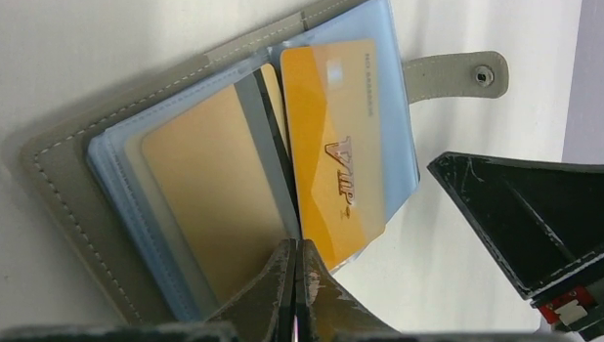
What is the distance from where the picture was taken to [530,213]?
18.4 centimetres

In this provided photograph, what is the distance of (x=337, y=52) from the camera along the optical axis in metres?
0.15

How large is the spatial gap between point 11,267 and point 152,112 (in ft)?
0.16

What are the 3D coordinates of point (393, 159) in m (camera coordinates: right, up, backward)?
(0.041, 0.005, -0.192)

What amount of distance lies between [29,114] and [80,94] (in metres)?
0.01

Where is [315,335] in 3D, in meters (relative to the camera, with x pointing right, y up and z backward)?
(0.002, -0.027, -0.068)

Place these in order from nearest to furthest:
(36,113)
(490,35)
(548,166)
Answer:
(36,113), (548,166), (490,35)

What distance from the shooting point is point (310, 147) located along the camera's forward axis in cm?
14.9

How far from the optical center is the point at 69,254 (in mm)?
102

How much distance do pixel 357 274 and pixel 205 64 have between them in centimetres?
12.3

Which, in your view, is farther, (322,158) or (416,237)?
(416,237)

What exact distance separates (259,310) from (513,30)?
332 mm

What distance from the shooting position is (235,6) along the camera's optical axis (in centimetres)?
13.4

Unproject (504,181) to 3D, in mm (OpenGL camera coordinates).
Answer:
(93, -5, -193)

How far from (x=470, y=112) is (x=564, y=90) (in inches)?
10.88

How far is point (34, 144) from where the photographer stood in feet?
0.30

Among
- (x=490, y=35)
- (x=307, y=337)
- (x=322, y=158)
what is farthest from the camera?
(x=490, y=35)

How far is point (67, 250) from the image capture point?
102mm

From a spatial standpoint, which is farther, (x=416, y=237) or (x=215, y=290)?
(x=416, y=237)

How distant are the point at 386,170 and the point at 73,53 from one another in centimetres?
13.0

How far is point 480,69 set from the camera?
0.19m

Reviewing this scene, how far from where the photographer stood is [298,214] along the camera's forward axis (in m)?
0.15

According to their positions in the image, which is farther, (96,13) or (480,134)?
(480,134)
